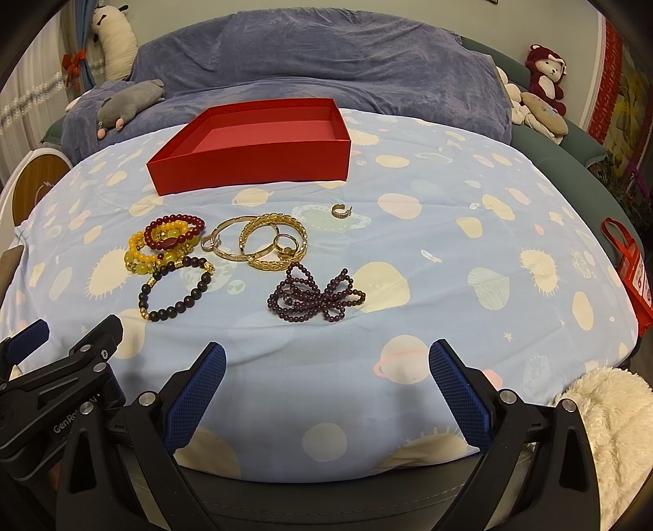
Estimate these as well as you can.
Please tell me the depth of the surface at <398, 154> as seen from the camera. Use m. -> The depth is 0.333 metres.
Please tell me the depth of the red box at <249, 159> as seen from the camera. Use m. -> The depth is 0.240 metres.
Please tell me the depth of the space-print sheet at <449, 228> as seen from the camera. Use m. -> The depth is 0.230 metres.
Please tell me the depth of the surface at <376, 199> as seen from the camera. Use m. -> The depth is 0.254 metres.
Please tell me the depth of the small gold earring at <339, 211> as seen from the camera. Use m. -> The depth is 0.238 metres.
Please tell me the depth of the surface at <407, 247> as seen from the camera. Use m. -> The depth is 0.210 metres.
